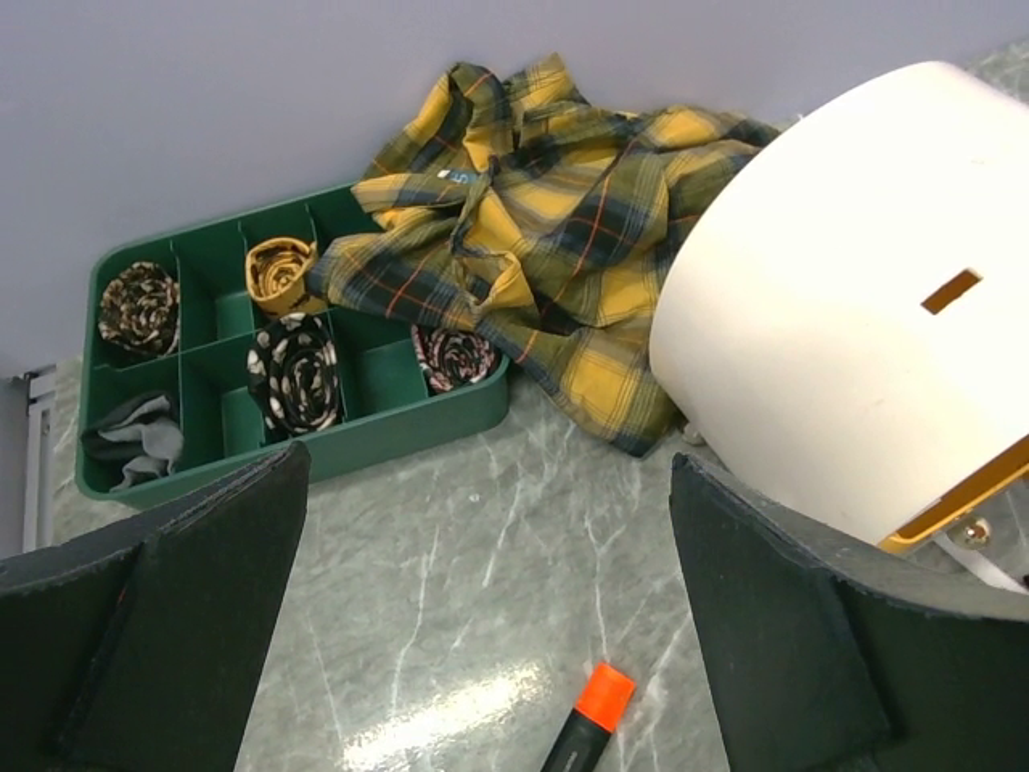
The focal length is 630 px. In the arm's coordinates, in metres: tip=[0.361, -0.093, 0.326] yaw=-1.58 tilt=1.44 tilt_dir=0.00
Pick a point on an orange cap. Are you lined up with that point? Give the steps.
Orange cap: at (606, 692)
Where the gripper would land if it went straight down: (546, 670)
Gap right in the image ≈ 0.038 m
Gap up in the image ≈ -0.016 m
Image right, in the arm's axes = (cos(yaw), sin(yaw)) = (cos(-1.58), sin(-1.58)) = (-0.009, -1.000)
Image up, in the arm's axes = (-sin(yaw), cos(yaw)) = (1.000, -0.009)
Move = gap right × image right + gap up × image up = 0.038 × (-0.009, -1.000) + (-0.016) × (1.000, -0.009) = (-0.016, -0.038) m
Target = tip + move = (0.361, -0.093) + (-0.016, -0.038) = (0.345, -0.131) m
Distance to move = √((-0.016)² + (-0.038)²) = 0.041 m
Lined up (within 0.02 m)? 0.041 ≥ 0.02, so no
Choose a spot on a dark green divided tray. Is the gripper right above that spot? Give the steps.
Dark green divided tray: at (404, 431)
Where the gripper would land if it went straight down: (546, 670)
Gap right in the image ≈ -0.096 m
Gap up in the image ≈ 0.151 m
Image right, in the arm's axes = (cos(yaw), sin(yaw)) = (cos(-1.58), sin(-1.58)) = (-0.009, -1.000)
Image up, in the arm's axes = (-sin(yaw), cos(yaw)) = (1.000, -0.009)
Move = gap right × image right + gap up × image up = -0.096 × (-0.009, -1.000) + 0.151 × (1.000, -0.009) = (0.152, 0.095) m
Target = tip + move = (0.361, -0.093) + (0.152, 0.095) = (0.513, 0.002) m
Distance to move = √(0.152² + 0.095²) = 0.179 m
Lined up (within 0.02 m)? 0.179 ≥ 0.02, so no
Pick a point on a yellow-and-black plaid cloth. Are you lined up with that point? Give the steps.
Yellow-and-black plaid cloth: at (531, 211)
Where the gripper would land if it went straight down: (546, 670)
Gap right in the image ≈ -0.001 m
Gap up in the image ≈ 0.312 m
Image right, in the arm's axes = (cos(yaw), sin(yaw)) = (cos(-1.58), sin(-1.58)) = (-0.009, -1.000)
Image up, in the arm's axes = (-sin(yaw), cos(yaw)) = (1.000, -0.009)
Move = gap right × image right + gap up × image up = -0.001 × (-0.009, -1.000) + 0.312 × (1.000, -0.009) = (0.312, -0.002) m
Target = tip + move = (0.361, -0.093) + (0.312, -0.002) = (0.673, -0.095) m
Distance to move = √(0.312² + (-0.002)²) = 0.312 m
Lined up (within 0.02 m)? 0.312 ≥ 0.02, so no
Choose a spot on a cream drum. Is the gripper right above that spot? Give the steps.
Cream drum: at (852, 322)
Where the gripper would land if it went straight down: (546, 670)
Gap right in the image ≈ 0.142 m
Gap up in the image ≈ 0.102 m
Image right, in the arm's axes = (cos(yaw), sin(yaw)) = (cos(-1.58), sin(-1.58)) = (-0.009, -1.000)
Image up, in the arm's axes = (-sin(yaw), cos(yaw)) = (1.000, -0.009)
Move = gap right × image right + gap up × image up = 0.142 × (-0.009, -1.000) + 0.102 × (1.000, -0.009) = (0.101, -0.143) m
Target = tip + move = (0.361, -0.093) + (0.101, -0.143) = (0.462, -0.236) m
Distance to move = √(0.101² + (-0.143)²) = 0.175 m
Lined up (within 0.02 m)? 0.175 ≥ 0.02, so no
